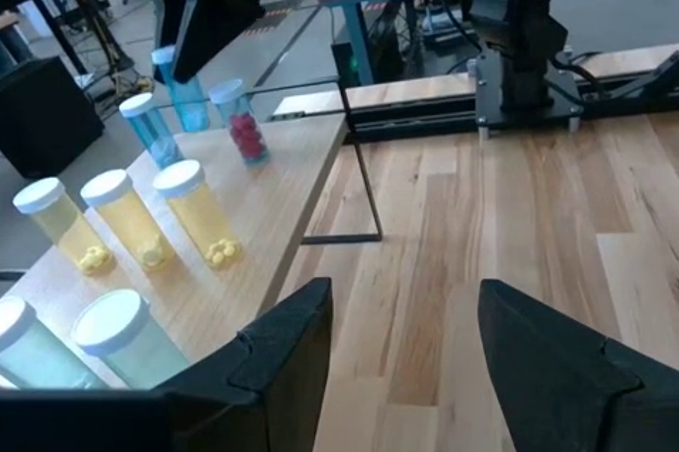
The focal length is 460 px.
> Should the gripper head left in the camera's view if it wants to get sideways closer to the yellow medicine bottle at [108, 194]?
yes
> If I draw an arrow from the yellow medicine bottle at [108, 194] to the gripper, does it point left or right?
right
> If the camera swivels sideways, in which direction, left or right, does the white cap at [43, 194] get centred before it is lost?
left
